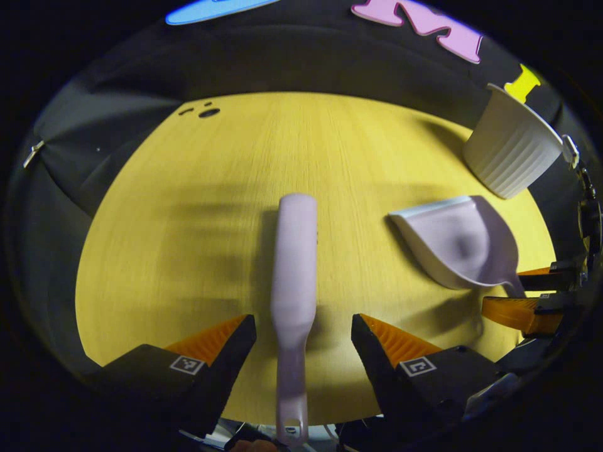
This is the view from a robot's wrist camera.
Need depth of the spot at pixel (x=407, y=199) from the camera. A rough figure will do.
0.25 m
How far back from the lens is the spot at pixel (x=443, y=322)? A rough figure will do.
0.17 m
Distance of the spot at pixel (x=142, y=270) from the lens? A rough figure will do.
0.18 m
